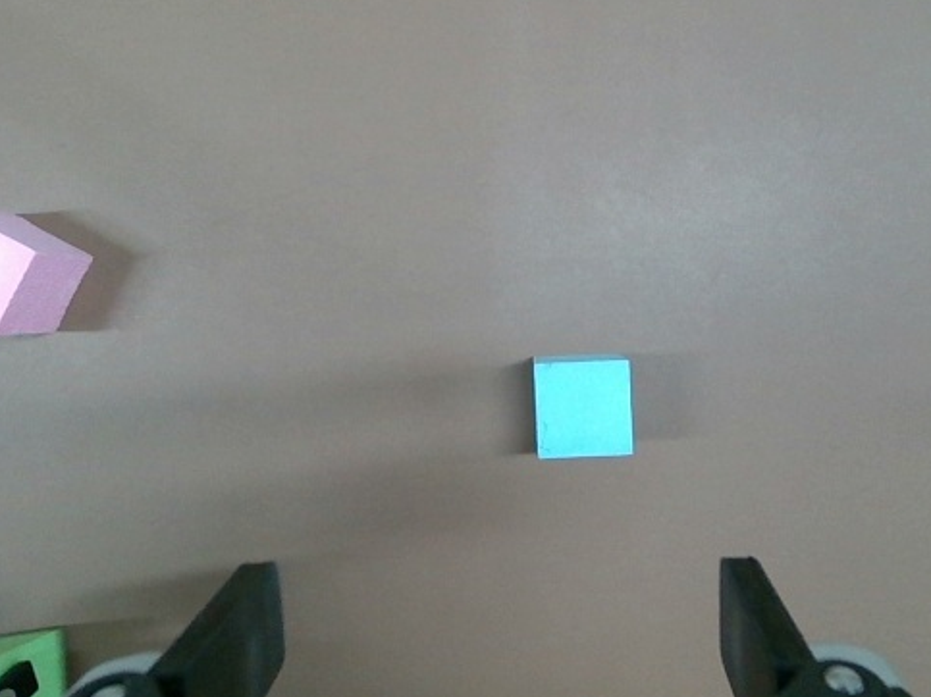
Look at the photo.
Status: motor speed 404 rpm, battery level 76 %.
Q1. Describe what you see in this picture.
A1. Two dark gripper fingers reach in from the bottom edge over a plain surface with a blue block, a pink block at the left, and part of a green object in the lower left corner.

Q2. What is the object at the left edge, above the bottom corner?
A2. A pink block

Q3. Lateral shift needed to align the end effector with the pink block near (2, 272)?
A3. Left by 32 centimeters

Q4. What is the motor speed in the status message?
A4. The motor speed is 404 rpm.

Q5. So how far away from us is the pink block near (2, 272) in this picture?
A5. 45 centimeters

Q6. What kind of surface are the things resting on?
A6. A plain greyish-brown surface

